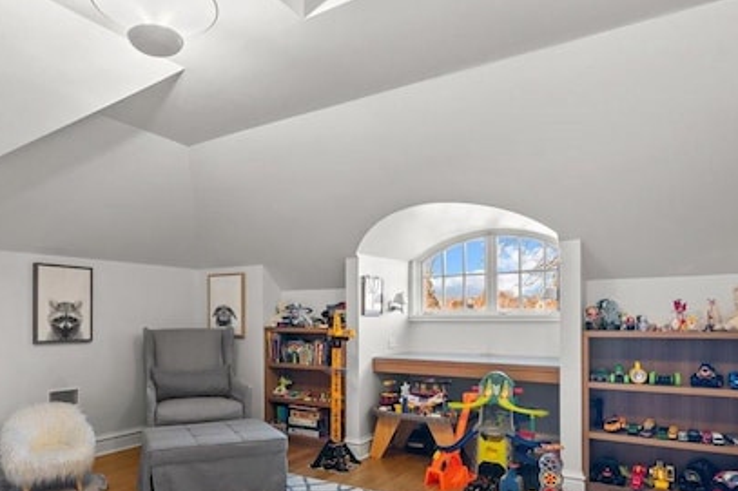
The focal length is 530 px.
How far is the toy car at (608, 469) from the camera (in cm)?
344.4
